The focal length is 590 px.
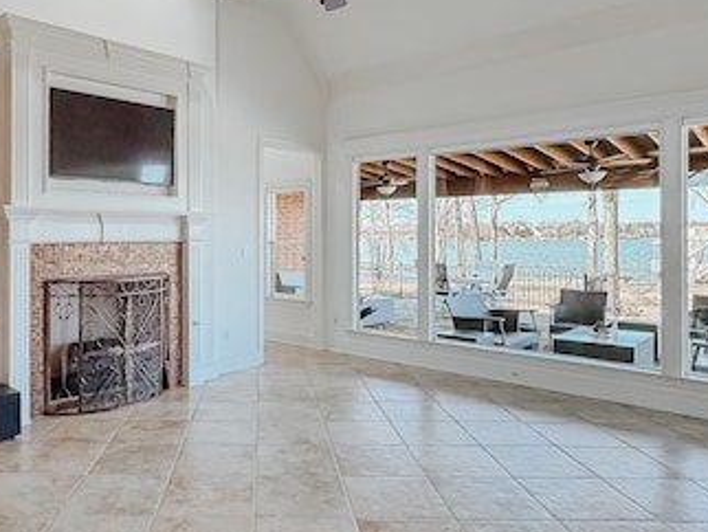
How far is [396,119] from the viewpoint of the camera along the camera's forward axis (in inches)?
279

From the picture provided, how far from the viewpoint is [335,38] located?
6833 mm

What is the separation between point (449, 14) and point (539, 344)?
3.62 meters

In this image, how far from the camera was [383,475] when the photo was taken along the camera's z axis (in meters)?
3.87

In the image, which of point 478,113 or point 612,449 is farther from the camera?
point 478,113

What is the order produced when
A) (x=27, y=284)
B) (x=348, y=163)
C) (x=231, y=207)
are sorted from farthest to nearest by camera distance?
(x=348, y=163) → (x=231, y=207) → (x=27, y=284)

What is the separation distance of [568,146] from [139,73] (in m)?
4.30

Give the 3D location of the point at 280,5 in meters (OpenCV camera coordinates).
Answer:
(-0.87, -2.98, 6.55)

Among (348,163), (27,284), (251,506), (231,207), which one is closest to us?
(251,506)

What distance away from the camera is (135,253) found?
5.12 meters

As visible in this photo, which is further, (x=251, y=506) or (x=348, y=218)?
(x=348, y=218)

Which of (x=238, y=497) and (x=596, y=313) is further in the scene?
(x=596, y=313)

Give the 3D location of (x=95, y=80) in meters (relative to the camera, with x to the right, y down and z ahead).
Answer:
(-2.23, -1.60, 4.69)

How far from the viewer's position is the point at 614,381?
5911 mm

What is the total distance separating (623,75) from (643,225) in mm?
1363

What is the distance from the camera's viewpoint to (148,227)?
5230 millimetres

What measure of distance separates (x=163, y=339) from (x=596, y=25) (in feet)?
16.1

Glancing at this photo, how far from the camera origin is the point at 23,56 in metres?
4.14

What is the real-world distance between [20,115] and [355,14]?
376 centimetres

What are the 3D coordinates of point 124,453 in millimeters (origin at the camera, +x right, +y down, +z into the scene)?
(-1584, 1278, 3891)

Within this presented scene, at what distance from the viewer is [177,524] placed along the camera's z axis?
9.92 feet

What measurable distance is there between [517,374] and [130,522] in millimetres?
4364

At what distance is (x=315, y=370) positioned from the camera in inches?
260
